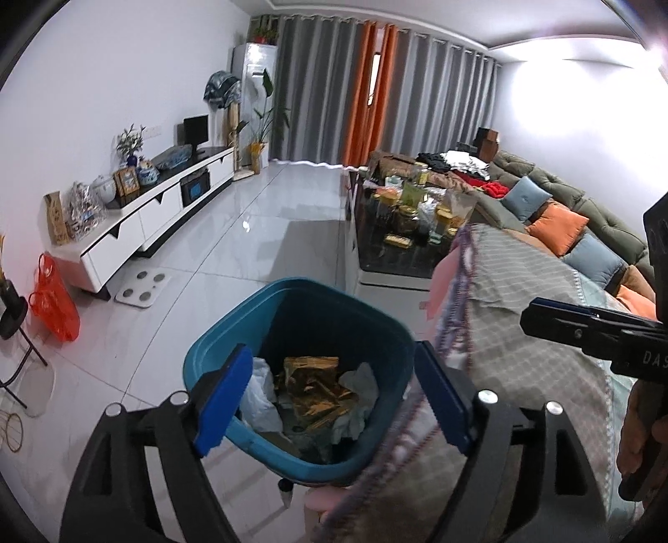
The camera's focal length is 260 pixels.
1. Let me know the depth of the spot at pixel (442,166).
2.36m
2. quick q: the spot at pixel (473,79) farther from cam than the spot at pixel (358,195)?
yes
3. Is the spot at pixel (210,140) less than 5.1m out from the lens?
yes
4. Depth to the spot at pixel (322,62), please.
2.46m
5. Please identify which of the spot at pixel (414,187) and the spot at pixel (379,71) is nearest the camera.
the spot at pixel (414,187)
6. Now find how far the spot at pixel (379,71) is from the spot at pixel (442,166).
1.61m
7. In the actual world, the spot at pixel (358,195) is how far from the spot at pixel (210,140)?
2.12m
